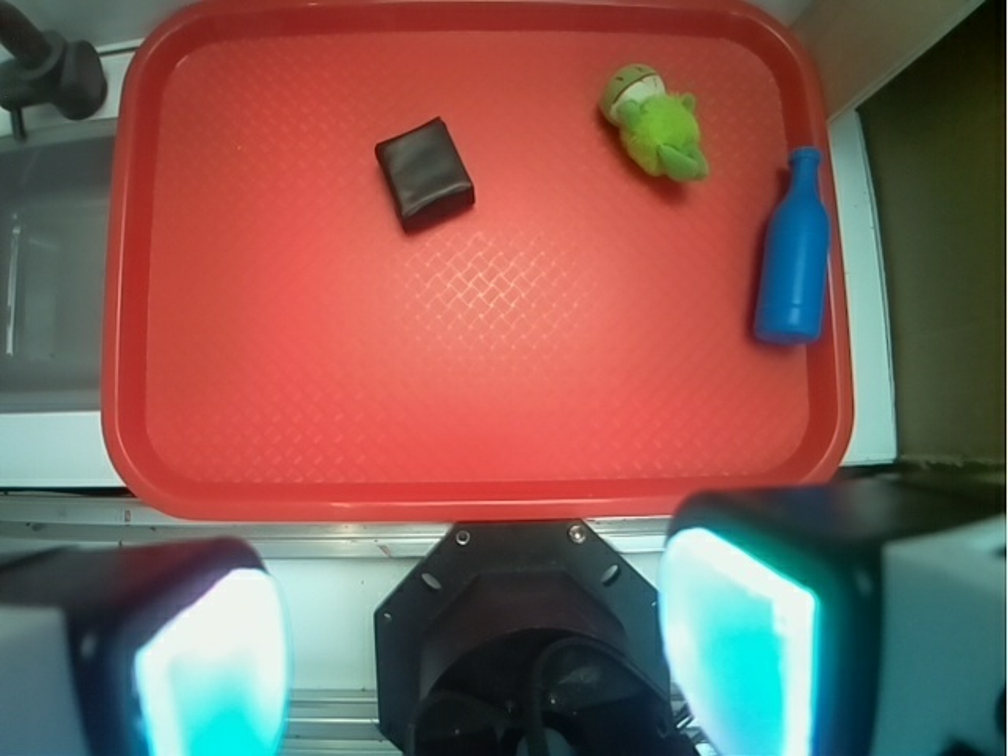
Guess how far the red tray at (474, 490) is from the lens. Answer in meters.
About 0.299 m
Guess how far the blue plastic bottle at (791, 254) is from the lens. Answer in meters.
About 0.294 m
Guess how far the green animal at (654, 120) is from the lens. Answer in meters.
About 0.293 m
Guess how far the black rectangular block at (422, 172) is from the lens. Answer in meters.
About 0.299 m
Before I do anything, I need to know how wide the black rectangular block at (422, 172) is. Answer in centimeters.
About 4.5 cm
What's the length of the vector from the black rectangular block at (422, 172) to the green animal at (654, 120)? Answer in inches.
About 5.4 in
